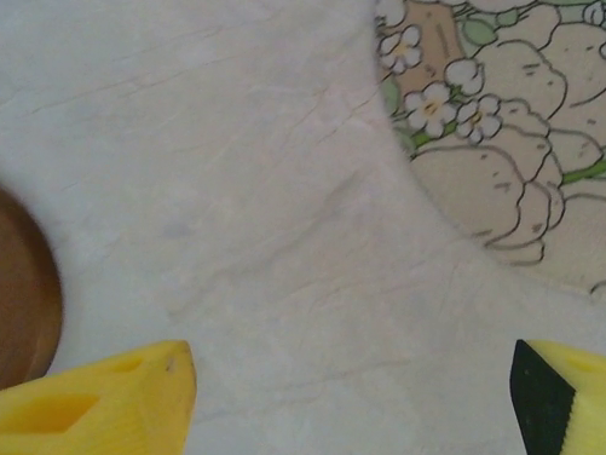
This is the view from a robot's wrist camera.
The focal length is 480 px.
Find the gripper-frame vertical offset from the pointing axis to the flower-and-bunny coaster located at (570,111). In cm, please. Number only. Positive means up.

2.5

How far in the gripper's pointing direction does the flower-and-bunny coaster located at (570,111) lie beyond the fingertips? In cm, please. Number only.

8.5

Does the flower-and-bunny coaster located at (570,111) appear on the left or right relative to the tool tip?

right

